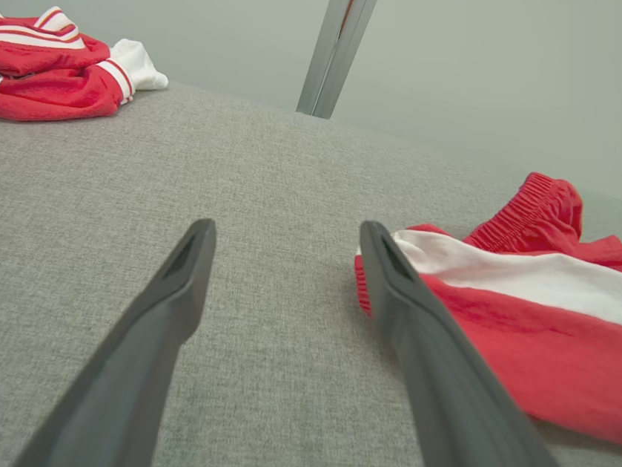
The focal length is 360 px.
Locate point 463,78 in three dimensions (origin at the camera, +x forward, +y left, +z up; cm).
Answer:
(69.1, -28.7, 29.3)

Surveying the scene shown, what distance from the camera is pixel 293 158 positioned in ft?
0.982

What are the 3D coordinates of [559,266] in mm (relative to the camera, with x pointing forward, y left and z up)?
(208, -134, -17)

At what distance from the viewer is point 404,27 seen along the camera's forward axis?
62.4cm

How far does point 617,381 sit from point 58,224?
28.7 cm

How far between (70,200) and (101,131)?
0.080 metres

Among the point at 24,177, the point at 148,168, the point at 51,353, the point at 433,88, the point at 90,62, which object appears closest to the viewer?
the point at 51,353

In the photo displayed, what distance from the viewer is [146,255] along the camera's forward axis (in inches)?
7.29

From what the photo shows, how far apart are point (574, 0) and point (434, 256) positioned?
27.59 inches

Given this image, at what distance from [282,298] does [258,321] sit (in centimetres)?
1.9

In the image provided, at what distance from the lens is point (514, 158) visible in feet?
2.677

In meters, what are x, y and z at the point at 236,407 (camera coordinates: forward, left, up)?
(0.151, 0.031, -0.072)

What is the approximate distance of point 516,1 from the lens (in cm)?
60.9

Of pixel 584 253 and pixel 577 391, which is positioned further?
pixel 584 253

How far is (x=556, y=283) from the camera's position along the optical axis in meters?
0.207

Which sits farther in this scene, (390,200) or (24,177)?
(390,200)

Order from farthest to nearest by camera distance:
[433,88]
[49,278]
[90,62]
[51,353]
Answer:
1. [433,88]
2. [90,62]
3. [49,278]
4. [51,353]

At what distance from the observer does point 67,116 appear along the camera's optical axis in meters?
0.243

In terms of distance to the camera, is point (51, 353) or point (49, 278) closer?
point (51, 353)

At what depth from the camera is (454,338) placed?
7.2 centimetres

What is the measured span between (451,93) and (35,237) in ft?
2.391

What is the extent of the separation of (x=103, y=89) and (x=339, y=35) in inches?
19.02

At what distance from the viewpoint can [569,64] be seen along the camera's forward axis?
0.687m
